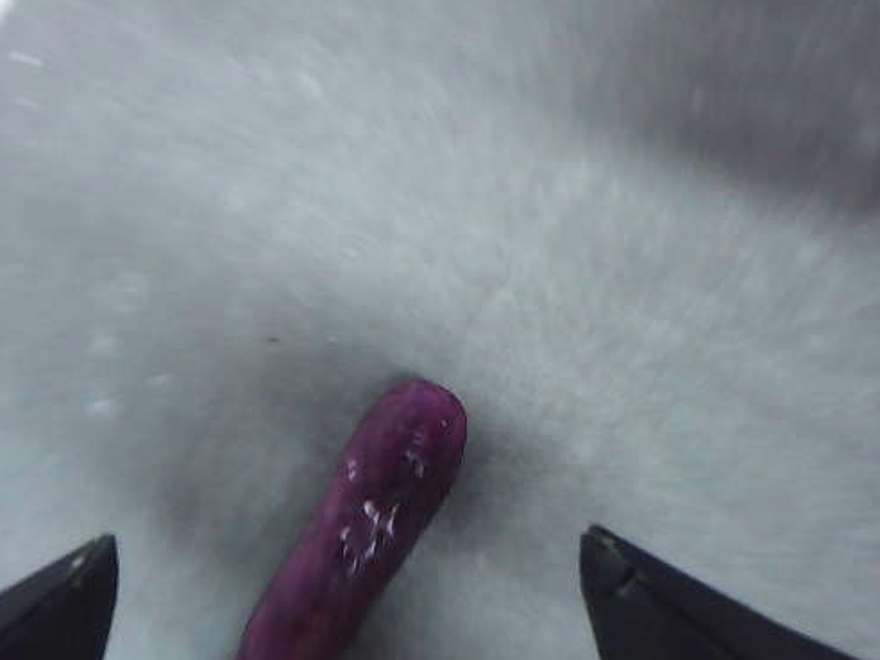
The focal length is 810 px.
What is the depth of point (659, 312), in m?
0.309
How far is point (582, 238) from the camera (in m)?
0.327
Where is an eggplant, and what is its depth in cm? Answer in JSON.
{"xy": [356, 546], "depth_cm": 29.0}
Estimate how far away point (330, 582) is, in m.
0.291
